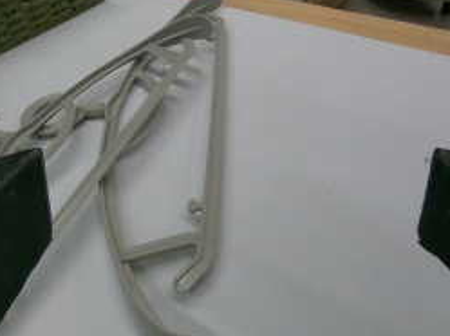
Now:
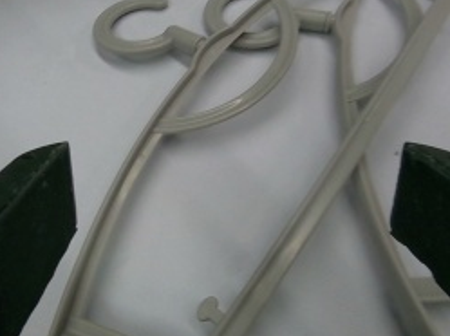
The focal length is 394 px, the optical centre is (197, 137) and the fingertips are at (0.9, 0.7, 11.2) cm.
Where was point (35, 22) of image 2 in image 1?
out of view
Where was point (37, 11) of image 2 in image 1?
out of view
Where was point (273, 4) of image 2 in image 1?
[64, 103]
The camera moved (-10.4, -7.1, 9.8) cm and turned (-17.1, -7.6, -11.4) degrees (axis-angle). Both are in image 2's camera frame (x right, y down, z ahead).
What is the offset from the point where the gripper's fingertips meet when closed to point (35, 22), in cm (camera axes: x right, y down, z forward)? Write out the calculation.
In image 1: out of view, so can't triangulate
Estimated depth ≈ 27.3 cm
Right of the camera = (x − centre x) × depth / focal length = (35 − 197) × 27.3 / 394 = -11.2 cm
Down from the camera = (y − centre y) × depth / focal length = (22 − 137) × 27.3 / 394 = -8.0 cm
From the fingertips = (right, down, depth) − fingertips = (-11.2, -8.0, 27.3) − (0.9, 0.7, 11.2) = (-12.1, -8.7, 16.1) cm
Between the fingers? no
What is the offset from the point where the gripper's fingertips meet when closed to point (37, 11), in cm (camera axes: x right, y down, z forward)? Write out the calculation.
In image 1: out of view, so can't triangulate
Estimated depth ≈ 28.0 cm
Right of the camera = (x − centre x) × depth / focal length = (37 − 197) × 28.0 / 394 = -11.4 cm
Down from the camera = (y − centre y) × depth / focal length = (11 − 137) × 28.0 / 394 = -9.0 cm
From the fingertips = (right, down, depth) − fingertips = (-11.4, -9.0, 28.0) − (0.9, 0.7, 11.2) = (-12.3, -9.7, 16.8) cm
Between the fingers? no
